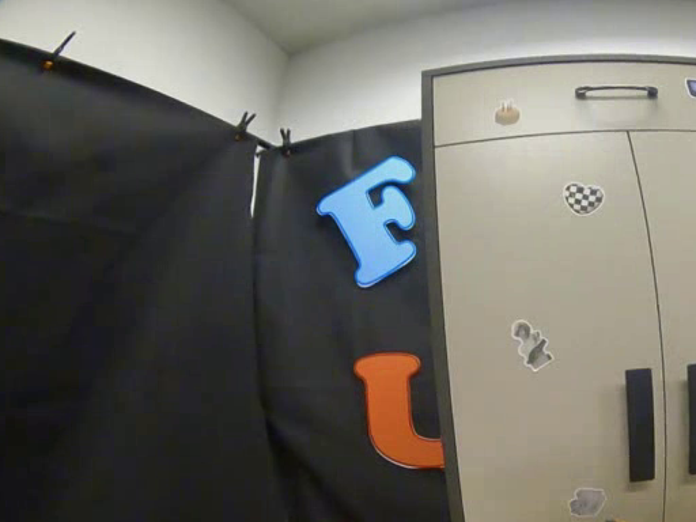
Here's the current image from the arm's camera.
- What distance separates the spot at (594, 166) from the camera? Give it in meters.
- 0.470m.
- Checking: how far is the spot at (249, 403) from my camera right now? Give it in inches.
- 39.6in.
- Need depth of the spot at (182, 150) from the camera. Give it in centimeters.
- 101.8cm.
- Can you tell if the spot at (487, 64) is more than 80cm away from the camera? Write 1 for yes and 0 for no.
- 0
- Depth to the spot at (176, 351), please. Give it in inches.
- 35.5in.
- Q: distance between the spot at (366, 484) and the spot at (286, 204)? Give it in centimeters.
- 85.1cm.
